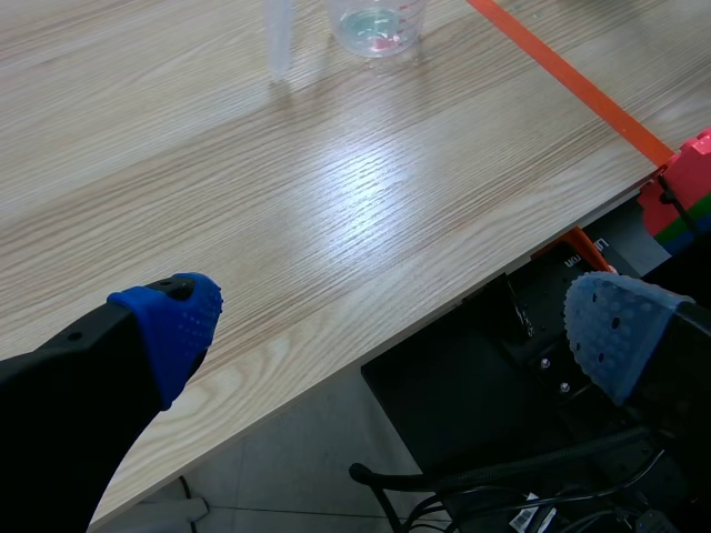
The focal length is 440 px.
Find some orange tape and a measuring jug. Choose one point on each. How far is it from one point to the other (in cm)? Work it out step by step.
Orange tape: pixel (638, 136), depth ~ 31.5 cm
Measuring jug: pixel (373, 28), depth ~ 32.5 cm
Difference across the image ~ 21.0 cm
Depth difference = 32.5 - 31.5 = 1.0 cm
Straight-line distance = sqrt(difference across the image**2 + depth difference**2) = sqrt(21.0**2 + 1.0**2) = 21.0 cm
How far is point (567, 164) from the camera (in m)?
0.30
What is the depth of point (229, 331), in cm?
25.7
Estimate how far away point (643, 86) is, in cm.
33.5
